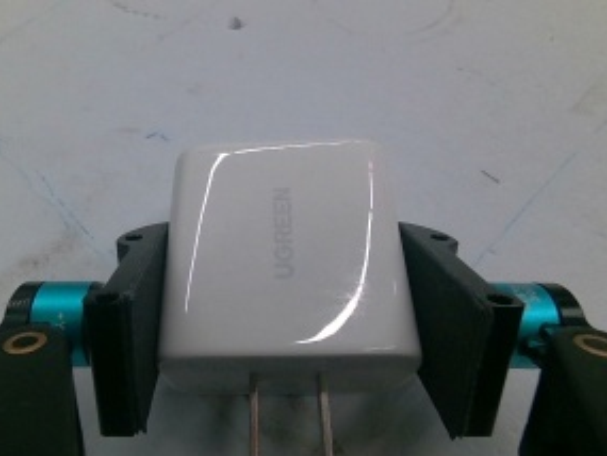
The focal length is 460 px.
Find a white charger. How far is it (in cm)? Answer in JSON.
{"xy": [288, 322], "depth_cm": 7.8}
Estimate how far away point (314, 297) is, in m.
0.080
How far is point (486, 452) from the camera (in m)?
0.089
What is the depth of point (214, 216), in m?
0.090
